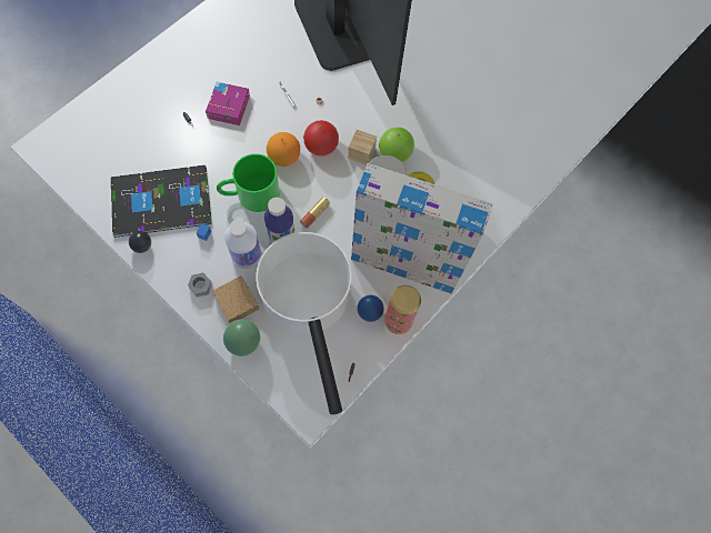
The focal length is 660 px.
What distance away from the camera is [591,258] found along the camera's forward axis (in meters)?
1.97

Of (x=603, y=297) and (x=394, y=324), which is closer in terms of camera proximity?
(x=394, y=324)

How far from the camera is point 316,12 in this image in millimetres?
1495

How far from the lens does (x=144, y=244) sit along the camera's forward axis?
1250 millimetres

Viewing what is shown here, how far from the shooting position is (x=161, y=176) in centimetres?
133.1

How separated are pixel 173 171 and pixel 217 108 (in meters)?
0.16

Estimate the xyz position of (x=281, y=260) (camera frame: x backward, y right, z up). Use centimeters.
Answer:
(-127.6, -14.3, 1.2)

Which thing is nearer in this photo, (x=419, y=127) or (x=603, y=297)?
(x=419, y=127)

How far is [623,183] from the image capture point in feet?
6.79

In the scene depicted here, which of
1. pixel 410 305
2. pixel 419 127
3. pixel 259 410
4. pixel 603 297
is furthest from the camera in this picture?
pixel 603 297

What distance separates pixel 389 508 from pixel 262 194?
0.92 meters

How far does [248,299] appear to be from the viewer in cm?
122.6

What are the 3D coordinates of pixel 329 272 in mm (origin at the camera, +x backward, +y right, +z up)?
(-1275, -51, -12)

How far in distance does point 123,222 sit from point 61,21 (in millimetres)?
1308

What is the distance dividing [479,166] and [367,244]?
341mm

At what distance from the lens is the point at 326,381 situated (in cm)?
108.7

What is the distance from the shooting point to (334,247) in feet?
3.96
